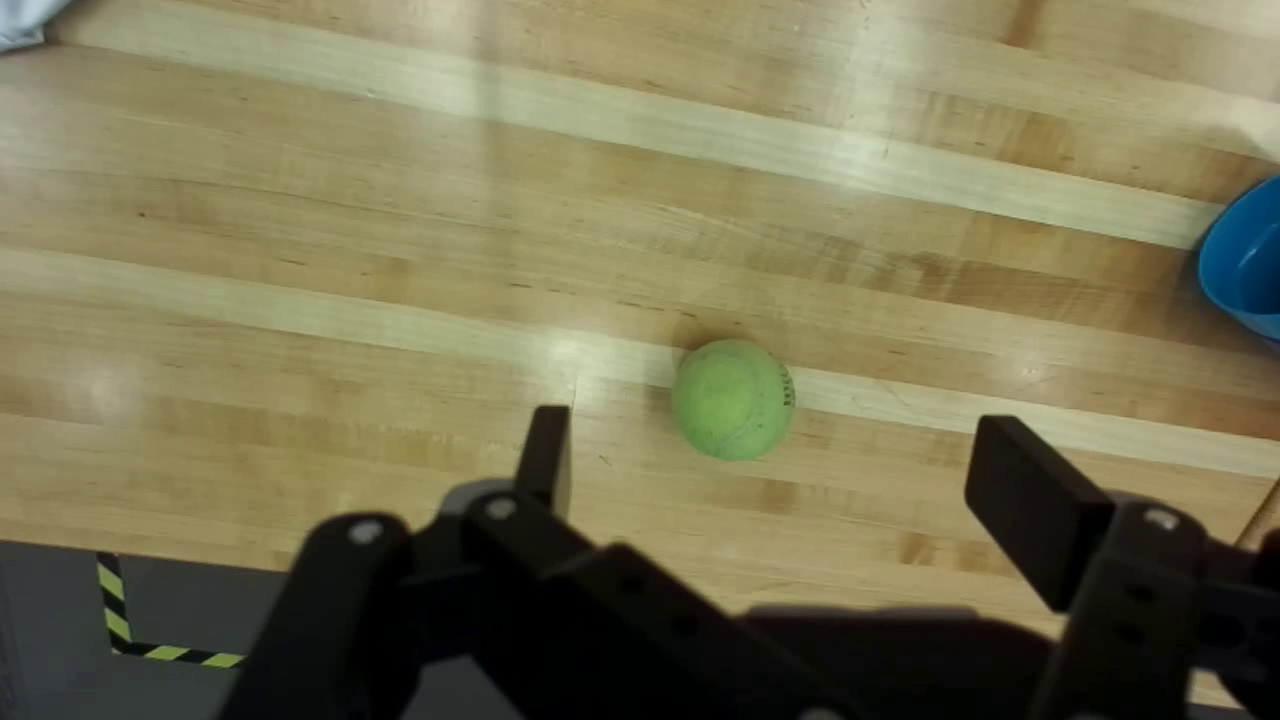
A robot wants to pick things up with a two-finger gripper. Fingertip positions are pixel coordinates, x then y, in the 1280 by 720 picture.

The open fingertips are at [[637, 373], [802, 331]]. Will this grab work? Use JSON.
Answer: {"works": false, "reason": "slips"}

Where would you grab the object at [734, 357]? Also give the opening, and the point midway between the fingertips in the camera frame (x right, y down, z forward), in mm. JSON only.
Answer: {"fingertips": [[654, 416], [808, 367]], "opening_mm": 86, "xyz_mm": [48, 17, 392]}

